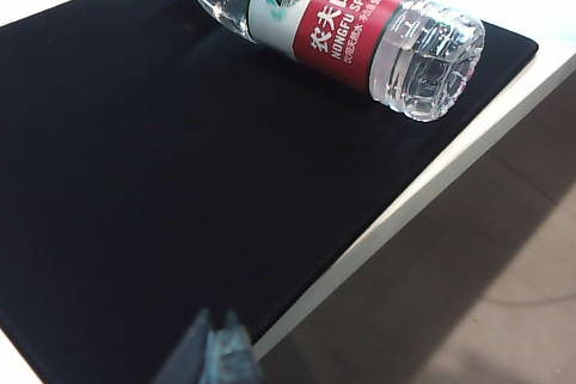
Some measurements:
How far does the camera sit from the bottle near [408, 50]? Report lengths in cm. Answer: Roughly 28.6 cm.
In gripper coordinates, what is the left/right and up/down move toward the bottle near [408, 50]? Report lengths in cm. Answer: Move 8.1 cm right and 3.0 cm down.
